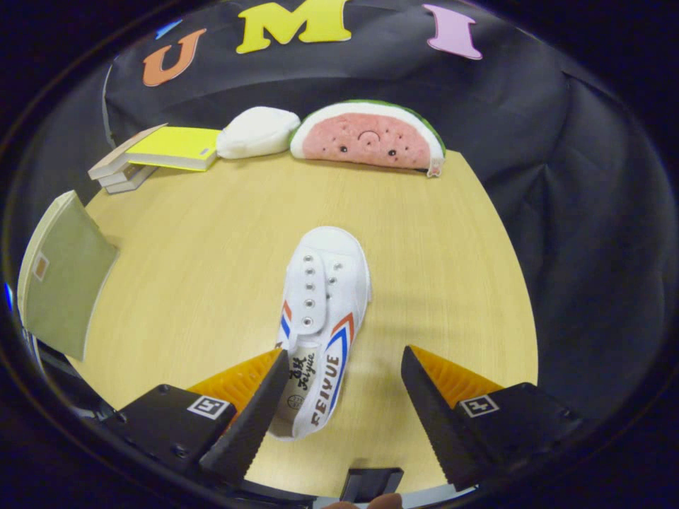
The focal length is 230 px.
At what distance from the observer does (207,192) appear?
368 millimetres

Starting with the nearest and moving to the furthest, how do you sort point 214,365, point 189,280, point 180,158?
point 214,365
point 189,280
point 180,158

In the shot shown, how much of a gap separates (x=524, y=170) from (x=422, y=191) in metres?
0.65

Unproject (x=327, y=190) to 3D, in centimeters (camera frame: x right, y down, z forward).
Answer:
(-2.1, -12.1, 36.2)

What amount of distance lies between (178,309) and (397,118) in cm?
48.5

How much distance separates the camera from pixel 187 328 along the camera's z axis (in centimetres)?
21.5

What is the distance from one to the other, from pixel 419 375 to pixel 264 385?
84mm

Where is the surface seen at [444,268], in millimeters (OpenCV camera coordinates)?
(134, 20, 269)

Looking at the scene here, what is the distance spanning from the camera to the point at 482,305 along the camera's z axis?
236 millimetres

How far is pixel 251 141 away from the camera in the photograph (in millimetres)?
389

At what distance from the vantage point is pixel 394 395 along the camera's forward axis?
17.8cm

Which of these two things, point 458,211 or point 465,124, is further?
point 465,124

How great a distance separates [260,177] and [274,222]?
0.14 m

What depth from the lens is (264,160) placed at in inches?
16.96

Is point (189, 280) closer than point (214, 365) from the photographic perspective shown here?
No

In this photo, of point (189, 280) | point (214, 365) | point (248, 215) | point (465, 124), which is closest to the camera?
point (214, 365)

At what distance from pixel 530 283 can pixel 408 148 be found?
0.58m

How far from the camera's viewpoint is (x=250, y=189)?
36.9cm

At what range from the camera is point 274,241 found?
296 millimetres

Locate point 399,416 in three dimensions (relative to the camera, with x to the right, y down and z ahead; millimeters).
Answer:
(58, 183, 163)

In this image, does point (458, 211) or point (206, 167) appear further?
point (206, 167)

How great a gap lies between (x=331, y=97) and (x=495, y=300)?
2.341 feet

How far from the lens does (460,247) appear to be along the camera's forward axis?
0.29 metres
